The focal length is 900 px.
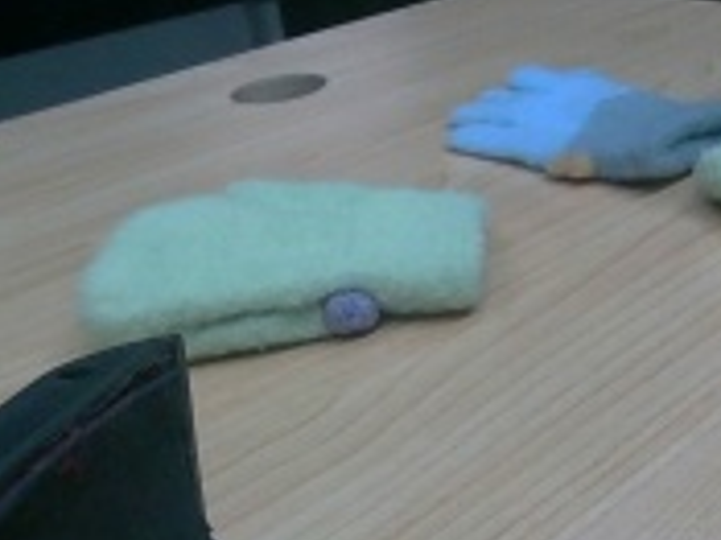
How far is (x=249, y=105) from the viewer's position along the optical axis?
47.5 centimetres

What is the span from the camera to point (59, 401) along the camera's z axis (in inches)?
3.17

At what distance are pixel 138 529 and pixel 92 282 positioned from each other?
0.613 ft

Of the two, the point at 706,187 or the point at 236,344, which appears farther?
the point at 706,187

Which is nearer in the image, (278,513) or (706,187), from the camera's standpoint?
(278,513)

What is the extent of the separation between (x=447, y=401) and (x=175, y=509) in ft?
0.457

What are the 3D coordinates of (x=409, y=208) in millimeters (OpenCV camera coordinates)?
(16, -19, 284)

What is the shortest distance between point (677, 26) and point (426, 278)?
0.319 metres

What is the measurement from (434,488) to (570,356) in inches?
2.28

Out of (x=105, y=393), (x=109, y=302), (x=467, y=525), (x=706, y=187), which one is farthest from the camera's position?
(x=706, y=187)

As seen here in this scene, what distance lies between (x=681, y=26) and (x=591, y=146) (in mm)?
212

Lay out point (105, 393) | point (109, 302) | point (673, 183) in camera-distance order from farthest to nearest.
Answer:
1. point (673, 183)
2. point (109, 302)
3. point (105, 393)

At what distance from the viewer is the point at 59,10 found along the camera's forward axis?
5.731 ft

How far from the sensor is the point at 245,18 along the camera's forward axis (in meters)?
1.860

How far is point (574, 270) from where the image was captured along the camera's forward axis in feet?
0.882

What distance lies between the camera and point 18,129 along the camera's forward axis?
0.496 m

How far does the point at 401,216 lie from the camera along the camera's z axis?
27.9 centimetres

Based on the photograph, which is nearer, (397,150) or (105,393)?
(105,393)

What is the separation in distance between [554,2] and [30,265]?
38.0 cm

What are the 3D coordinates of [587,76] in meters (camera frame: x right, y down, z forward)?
(0.102, -0.087, 0.398)

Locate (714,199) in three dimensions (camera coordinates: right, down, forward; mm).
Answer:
(122, -25, 296)

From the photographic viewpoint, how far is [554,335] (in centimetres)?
23.9

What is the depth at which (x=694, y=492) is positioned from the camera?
176 mm
